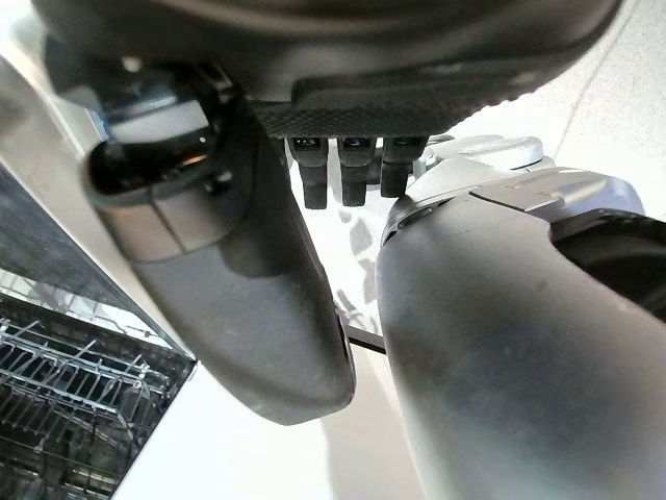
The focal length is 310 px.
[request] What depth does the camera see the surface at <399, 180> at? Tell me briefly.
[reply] The depth is 6.6 inches.
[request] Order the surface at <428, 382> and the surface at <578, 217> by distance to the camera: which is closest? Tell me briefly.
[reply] the surface at <428, 382>
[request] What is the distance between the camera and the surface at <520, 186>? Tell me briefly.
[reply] Depth: 5.1 inches.
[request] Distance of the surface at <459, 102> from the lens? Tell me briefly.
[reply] The surface at <459, 102> sits about 2.6 inches away.
